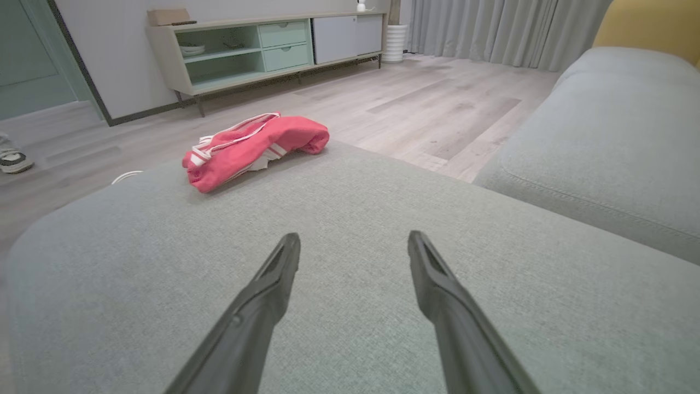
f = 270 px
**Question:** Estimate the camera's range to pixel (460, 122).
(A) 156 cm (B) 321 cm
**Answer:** A

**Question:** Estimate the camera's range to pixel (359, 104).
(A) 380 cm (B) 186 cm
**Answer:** B

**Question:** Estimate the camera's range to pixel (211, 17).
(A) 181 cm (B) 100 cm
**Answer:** A

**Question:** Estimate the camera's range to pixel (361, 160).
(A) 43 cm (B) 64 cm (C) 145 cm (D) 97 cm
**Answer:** A

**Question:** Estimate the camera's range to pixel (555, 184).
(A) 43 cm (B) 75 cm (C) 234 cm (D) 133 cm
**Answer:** A

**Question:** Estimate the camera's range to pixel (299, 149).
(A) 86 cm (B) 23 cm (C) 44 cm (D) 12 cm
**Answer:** C

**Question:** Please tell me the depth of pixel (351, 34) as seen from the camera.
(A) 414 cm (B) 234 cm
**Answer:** B

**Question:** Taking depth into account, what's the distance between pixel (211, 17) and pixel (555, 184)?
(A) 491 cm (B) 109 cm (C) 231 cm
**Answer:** C

